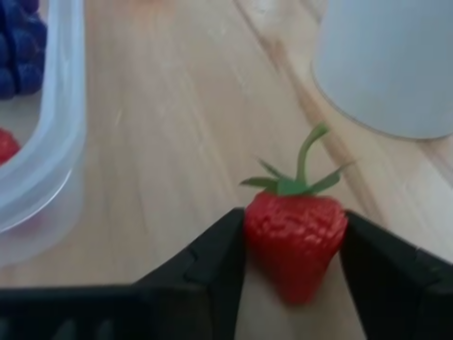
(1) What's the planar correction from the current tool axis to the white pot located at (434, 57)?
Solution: Right 5.2 cm / up 5.8 cm
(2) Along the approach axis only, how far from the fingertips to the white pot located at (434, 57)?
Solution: Approx. 2.5 cm
